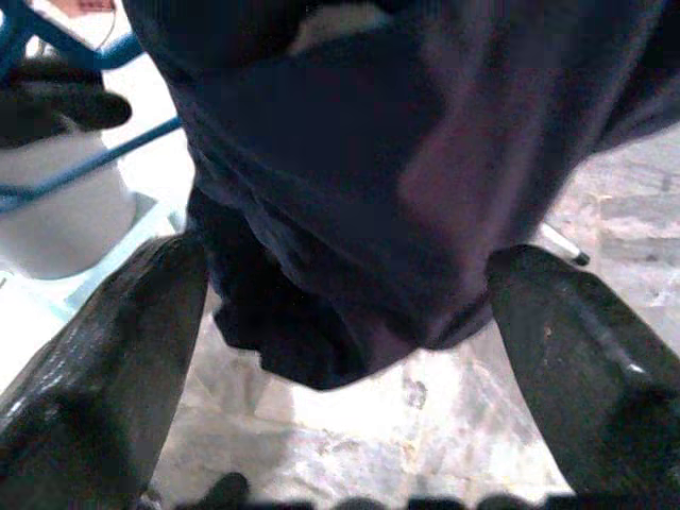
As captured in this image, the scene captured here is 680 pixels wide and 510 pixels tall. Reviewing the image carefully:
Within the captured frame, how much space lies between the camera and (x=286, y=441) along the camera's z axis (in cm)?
82.2

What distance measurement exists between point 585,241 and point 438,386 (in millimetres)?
491

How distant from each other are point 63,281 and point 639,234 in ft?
3.980

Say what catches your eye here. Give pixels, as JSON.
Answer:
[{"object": "dark cloth", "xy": [351, 158]}]

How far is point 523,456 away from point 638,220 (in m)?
0.627

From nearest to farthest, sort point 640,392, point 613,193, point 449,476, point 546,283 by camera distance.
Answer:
point 640,392 < point 546,283 < point 449,476 < point 613,193

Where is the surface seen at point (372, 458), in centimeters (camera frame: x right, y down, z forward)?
(5.7, 38.3, 78.3)

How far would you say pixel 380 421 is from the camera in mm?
818

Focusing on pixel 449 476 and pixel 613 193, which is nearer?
pixel 449 476

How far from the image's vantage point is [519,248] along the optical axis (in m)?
0.091

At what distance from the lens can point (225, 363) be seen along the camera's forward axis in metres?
0.929

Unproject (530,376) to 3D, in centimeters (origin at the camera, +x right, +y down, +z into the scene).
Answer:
(3.6, 2.4, 8.1)

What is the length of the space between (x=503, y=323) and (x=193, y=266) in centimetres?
6.6

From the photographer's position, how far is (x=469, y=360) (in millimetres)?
864

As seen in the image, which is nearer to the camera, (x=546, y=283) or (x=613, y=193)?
(x=546, y=283)

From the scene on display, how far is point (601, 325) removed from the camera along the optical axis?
0.063 meters

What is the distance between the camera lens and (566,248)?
962mm

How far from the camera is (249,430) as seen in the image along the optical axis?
0.841 metres
